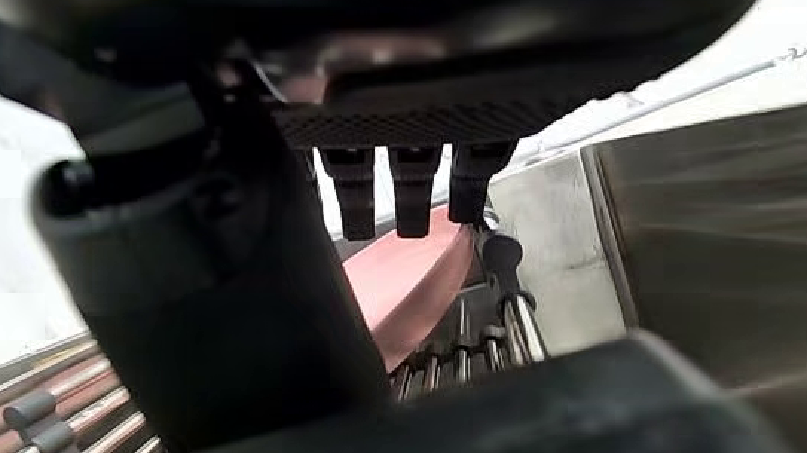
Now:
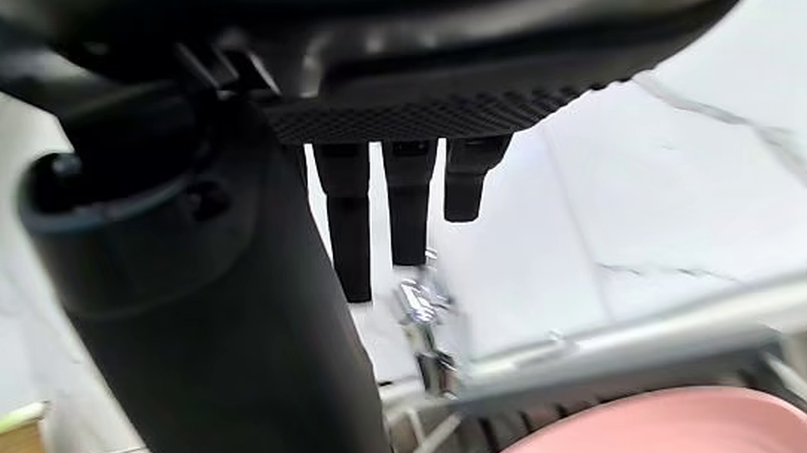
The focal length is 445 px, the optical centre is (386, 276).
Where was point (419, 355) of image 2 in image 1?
hidden
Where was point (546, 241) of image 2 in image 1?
hidden
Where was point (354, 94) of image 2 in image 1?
on the gripper
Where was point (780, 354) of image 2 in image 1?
hidden
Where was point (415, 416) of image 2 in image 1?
hidden
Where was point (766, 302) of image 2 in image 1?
hidden
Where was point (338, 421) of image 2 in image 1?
on the gripper
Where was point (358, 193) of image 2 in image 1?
on the gripper
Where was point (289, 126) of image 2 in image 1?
on the gripper
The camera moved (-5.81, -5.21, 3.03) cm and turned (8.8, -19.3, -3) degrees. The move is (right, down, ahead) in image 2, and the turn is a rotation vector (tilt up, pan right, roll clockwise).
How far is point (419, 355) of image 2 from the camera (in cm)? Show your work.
Same point in image 1: hidden, so can't triangulate
Depth: about 36.1 cm
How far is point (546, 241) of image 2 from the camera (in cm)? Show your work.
Same point in image 1: hidden, so can't triangulate
Depth: about 43.7 cm
